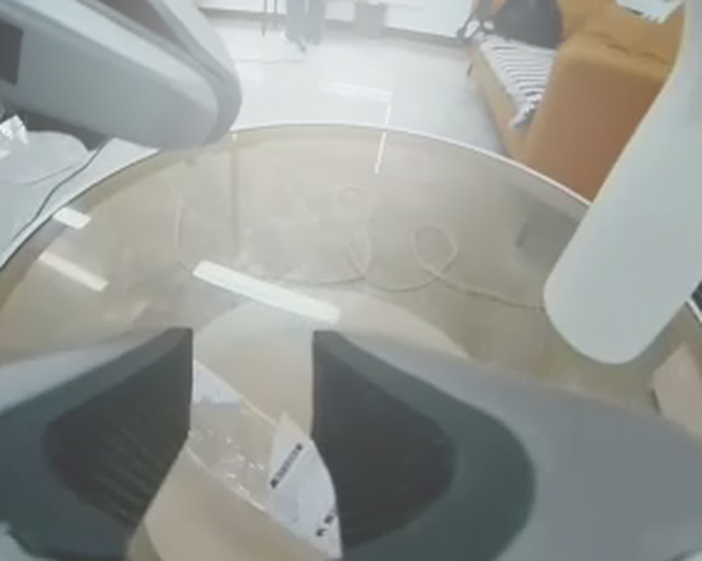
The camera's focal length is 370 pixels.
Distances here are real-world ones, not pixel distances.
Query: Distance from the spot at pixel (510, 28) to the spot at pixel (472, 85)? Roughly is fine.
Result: 0.7m
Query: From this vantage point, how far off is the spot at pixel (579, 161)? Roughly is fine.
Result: 0.9m
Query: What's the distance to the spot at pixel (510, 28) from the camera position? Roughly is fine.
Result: 1.5m
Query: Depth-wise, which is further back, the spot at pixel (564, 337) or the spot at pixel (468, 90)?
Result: the spot at pixel (468, 90)
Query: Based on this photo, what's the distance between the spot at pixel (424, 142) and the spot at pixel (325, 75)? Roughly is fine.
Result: 1.8m
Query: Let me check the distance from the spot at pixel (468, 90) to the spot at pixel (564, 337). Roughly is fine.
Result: 2.2m
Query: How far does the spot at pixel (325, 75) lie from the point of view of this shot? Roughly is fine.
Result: 1.9m
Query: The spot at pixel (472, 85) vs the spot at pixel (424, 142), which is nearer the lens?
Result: the spot at pixel (424, 142)
